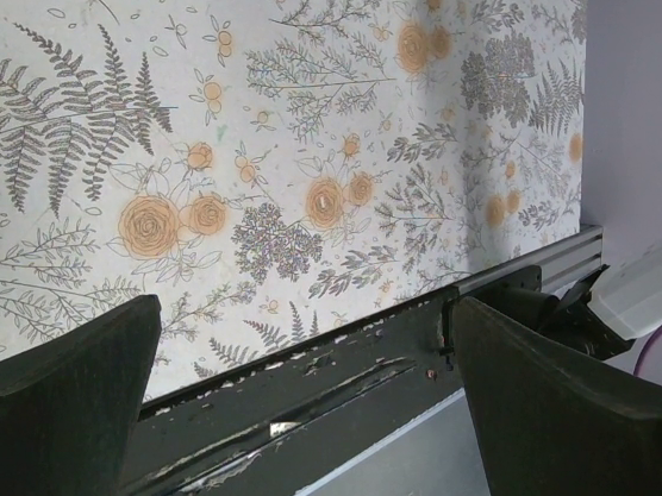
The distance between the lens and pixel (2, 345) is 27cm.
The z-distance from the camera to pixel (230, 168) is 35cm.
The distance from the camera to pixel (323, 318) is 43cm.
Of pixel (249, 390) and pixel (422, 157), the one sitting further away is pixel (422, 157).
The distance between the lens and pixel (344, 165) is 42cm.
